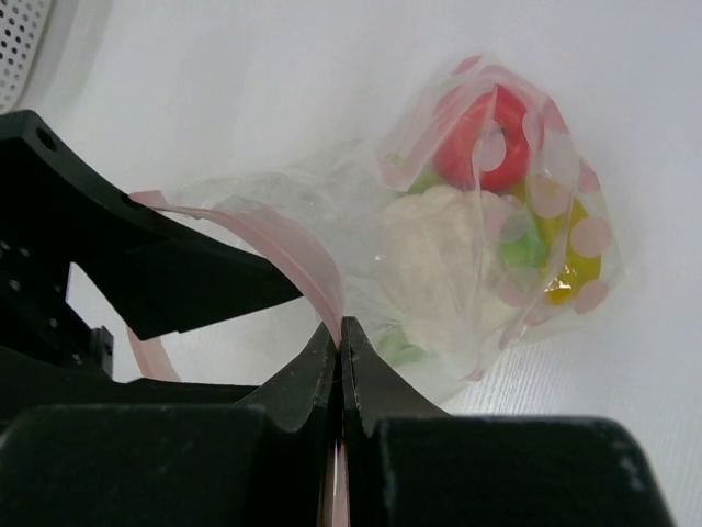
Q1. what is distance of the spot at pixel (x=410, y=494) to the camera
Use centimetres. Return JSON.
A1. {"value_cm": 3.0}

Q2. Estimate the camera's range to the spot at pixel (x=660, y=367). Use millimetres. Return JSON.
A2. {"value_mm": 310}

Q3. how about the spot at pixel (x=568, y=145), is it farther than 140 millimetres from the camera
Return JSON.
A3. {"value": true}

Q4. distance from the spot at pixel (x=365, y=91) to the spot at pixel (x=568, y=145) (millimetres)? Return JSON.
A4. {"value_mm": 172}

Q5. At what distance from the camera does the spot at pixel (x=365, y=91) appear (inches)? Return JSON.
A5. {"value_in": 14.7}

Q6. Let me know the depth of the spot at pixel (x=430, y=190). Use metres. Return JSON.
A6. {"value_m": 0.329}

